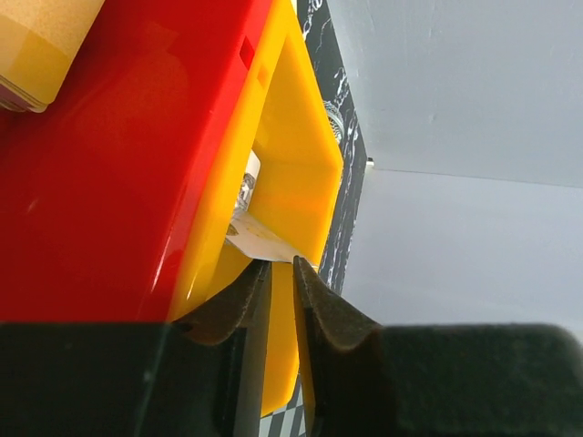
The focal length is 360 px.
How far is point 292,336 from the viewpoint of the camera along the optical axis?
0.163 metres

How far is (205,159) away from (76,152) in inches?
1.44

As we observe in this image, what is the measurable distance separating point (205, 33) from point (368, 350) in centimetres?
9.6

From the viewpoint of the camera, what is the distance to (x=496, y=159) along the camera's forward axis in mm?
612

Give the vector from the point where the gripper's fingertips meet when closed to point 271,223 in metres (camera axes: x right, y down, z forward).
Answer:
(-0.006, -0.017, 0.058)

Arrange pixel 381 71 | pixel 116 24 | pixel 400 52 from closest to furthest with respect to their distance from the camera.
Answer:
pixel 116 24
pixel 400 52
pixel 381 71

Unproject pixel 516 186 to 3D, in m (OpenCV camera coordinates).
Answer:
(0.429, -0.065, 0.652)

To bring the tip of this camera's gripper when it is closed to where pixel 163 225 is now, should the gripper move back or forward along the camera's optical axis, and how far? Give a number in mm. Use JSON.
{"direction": "back", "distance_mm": 66}

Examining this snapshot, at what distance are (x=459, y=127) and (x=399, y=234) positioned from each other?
21.6 centimetres

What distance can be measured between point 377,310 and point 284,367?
19.73 inches

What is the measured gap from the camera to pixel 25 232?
0.299ft

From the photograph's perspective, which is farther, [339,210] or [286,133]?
[339,210]

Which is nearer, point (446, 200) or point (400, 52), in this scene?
point (400, 52)

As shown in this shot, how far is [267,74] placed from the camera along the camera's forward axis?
11.2 cm

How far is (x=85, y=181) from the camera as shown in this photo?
9.2cm

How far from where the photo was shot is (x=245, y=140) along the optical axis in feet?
0.340

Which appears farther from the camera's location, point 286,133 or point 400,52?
point 400,52

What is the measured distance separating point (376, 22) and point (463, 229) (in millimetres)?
404

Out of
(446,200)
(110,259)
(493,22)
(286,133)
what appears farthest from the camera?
(446,200)

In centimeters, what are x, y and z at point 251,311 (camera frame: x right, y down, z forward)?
(-0.8, 2.2, 8.7)

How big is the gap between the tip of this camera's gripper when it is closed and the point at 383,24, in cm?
38.6

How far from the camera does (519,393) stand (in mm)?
30

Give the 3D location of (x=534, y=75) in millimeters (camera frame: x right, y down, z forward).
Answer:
(305, -179, 430)

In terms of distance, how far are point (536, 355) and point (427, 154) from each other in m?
0.680

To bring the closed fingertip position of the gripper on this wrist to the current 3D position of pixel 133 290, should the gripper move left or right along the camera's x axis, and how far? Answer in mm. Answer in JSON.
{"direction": "left", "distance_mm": 33}

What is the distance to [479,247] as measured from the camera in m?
0.625

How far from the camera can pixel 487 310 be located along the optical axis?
581 millimetres
